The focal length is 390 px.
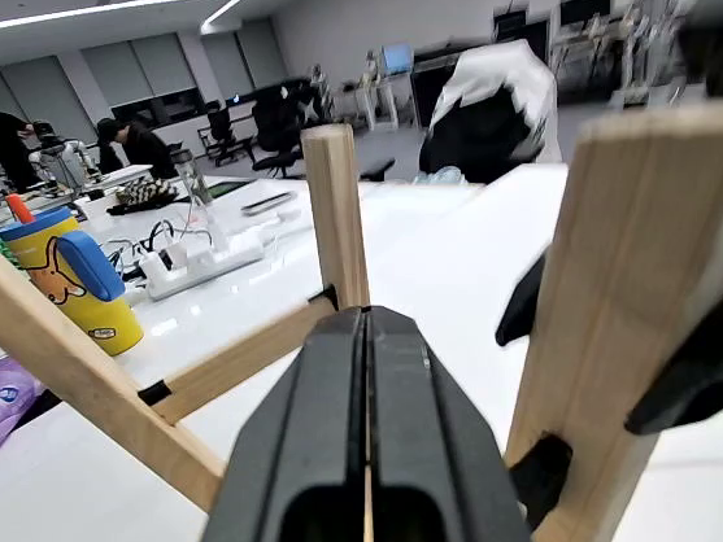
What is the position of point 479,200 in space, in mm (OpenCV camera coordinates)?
(230, -136, 771)

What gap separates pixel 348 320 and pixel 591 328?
2.97 inches

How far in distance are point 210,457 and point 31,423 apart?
42.7 centimetres

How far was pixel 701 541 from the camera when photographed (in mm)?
208

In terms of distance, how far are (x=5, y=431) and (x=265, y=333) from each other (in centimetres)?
47.1

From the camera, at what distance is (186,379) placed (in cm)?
15.3

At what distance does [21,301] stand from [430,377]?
0.126 meters

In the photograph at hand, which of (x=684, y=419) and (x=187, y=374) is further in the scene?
(x=187, y=374)

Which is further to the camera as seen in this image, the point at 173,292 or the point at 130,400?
the point at 173,292

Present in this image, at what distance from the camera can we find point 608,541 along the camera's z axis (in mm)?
146

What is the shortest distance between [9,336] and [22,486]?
0.366 meters

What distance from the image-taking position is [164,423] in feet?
0.490

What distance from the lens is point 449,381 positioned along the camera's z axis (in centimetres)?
6.8

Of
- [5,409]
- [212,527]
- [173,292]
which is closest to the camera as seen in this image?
[212,527]

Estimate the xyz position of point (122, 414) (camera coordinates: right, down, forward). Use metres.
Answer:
(-0.085, 0.051, 0.139)

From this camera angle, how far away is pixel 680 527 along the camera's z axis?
0.712 ft

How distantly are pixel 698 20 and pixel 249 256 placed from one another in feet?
2.305

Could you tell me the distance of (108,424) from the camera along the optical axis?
13.7 cm

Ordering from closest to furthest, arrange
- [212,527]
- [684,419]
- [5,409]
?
[212,527], [684,419], [5,409]

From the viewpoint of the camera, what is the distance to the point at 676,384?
0.330 feet

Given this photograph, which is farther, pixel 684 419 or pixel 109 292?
pixel 109 292

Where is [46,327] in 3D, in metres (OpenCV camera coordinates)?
(-0.098, 0.018, 0.122)

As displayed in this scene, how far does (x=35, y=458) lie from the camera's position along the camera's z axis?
1.270ft
